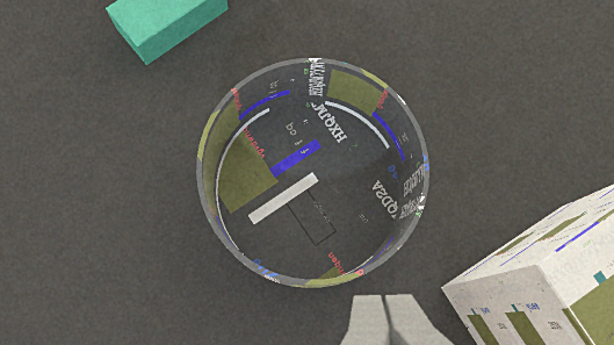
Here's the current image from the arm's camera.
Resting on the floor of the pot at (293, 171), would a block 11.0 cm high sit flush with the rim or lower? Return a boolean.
False
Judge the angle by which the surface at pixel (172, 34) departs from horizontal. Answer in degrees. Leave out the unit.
90
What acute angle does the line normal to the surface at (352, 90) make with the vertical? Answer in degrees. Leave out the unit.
88
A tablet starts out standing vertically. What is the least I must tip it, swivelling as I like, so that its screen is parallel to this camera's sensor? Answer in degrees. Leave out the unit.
76
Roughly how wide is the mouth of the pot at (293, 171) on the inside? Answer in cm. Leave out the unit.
12.6
